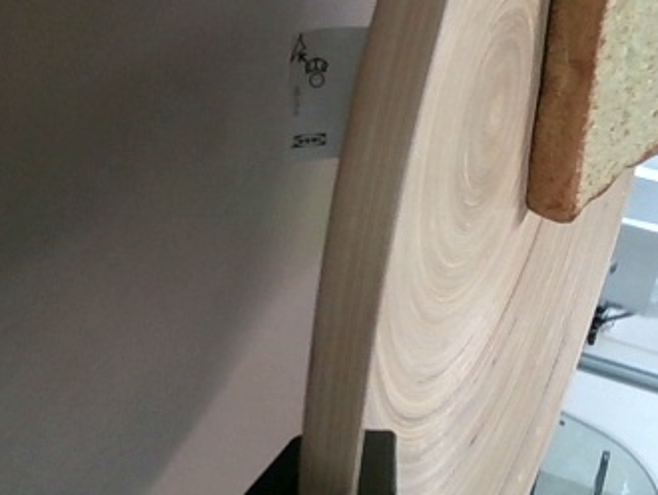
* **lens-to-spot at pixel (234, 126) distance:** 336 mm
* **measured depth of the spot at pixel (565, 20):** 187 mm
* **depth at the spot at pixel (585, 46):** 184 mm
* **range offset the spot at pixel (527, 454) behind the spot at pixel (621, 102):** 120 mm
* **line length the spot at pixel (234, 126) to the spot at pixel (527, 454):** 187 mm
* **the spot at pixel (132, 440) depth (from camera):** 332 mm
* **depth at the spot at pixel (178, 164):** 307 mm
